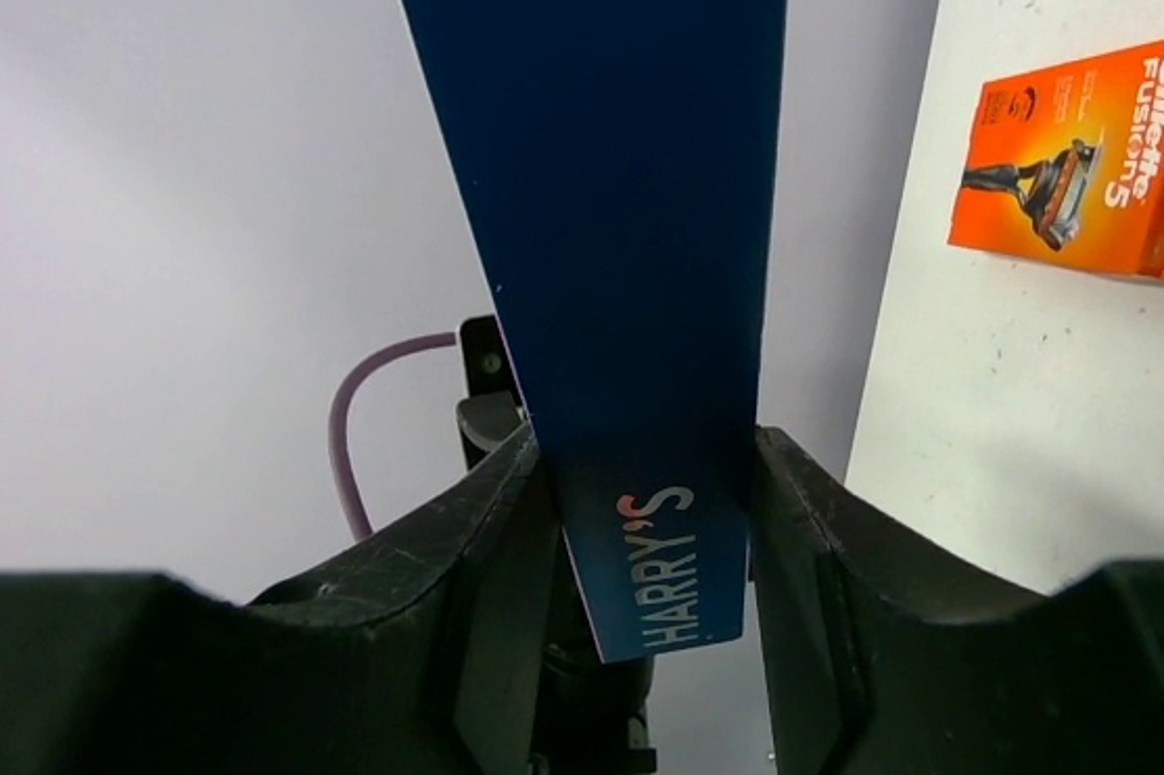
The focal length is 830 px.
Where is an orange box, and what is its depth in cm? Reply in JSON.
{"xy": [1093, 159], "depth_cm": 37.7}
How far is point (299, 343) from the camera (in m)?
0.661
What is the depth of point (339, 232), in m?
0.652
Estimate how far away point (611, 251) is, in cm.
10.0
